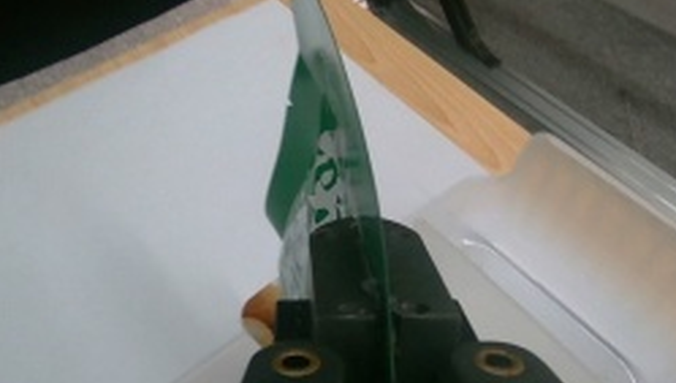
[request] does pixel (286,6) sit closer to the lens than pixel (544,302) does
Answer yes or no.
[reply] no
[request] So how far away from us is pixel (614,14) in this picture?
[reply] ~60.7 in
[request] Please give distance of pixel (362,272) from pixel (511,139).
[reply] ~14.2 in
[request] Camera distance of pixel (270,267)?
[reply] ~14.0 in
